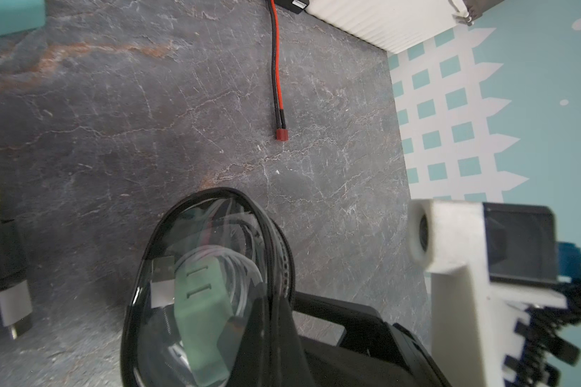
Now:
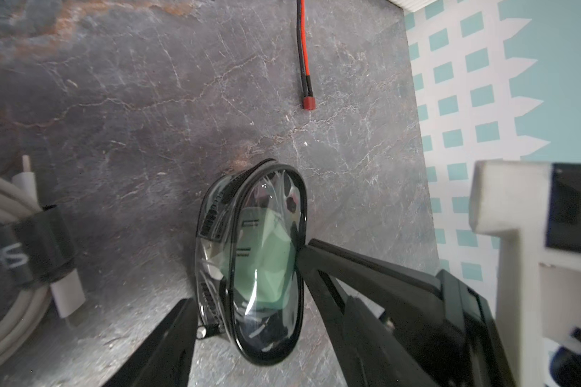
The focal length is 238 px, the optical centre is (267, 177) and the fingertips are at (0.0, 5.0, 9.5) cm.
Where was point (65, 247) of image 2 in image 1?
[15, 259]
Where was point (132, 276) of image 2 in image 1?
[84, 291]
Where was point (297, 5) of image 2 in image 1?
[273, 48]
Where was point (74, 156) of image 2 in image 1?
[41, 176]
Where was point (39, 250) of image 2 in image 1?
out of view
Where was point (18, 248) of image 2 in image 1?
out of view
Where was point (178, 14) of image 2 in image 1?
[155, 55]
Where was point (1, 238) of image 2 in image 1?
out of view
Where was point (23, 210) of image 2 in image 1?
out of view
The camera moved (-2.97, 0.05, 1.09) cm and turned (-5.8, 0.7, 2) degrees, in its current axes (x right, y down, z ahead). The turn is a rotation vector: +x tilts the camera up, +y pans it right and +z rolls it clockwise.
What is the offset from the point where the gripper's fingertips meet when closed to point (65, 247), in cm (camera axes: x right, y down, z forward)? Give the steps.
Match in image 1: (15, 259)
Lens distortion: small
Corrected for the turn = (15, 259) rotated by (5.8, -0.7, -2) degrees = (19, 242)
Shift in x = 19 - 65 = -46 px
Pixels from centre = 19 - 267 = -248 px
Depth = (focal length * move right - pixels from centre * move ahead) / shift = (238 * (-2.97) - (-248) * 1.09) / (-46) = (-706.86 - (-270.32)) / (-46) = -436.54 / (-46) = 9.5 cm
Right of the camera ≈ -8.1 cm
Down from the camera ≈ 2.6 cm
From the fingertips = (right, down, depth) - fingertips = (-8.1, 2.6, 9.5) - (0.0, 5.0, 9.5) = (-8.1, -2.4, 0.0) cm
Between the fingers? no
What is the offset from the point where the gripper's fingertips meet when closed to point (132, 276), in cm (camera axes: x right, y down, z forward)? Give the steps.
Match in image 1: (84, 291)
Lens distortion: small
Corrected for the turn = (84, 291) rotated by (5.8, -0.7, -2) degrees = (91, 270)
Shift in x = 91 - 132 = -41 px
Pixels from centre = 91 - 267 = -176 px
Depth = (focal length * move right - pixels from centre * move ahead) / shift = (238 * (-2.97) - (-176) * 1.09) / (-41) = (-706.86 - (-191.84)) / (-41) = -515.02 / (-41) = 12.6 cm
Right of the camera ≈ -7.2 cm
Down from the camera ≈ 4.9 cm
From the fingertips = (right, down, depth) - fingertips = (-7.2, 4.9, 12.6) - (0.0, 5.0, 9.5) = (-7.2, -0.1, 3.1) cm
Between the fingers? no
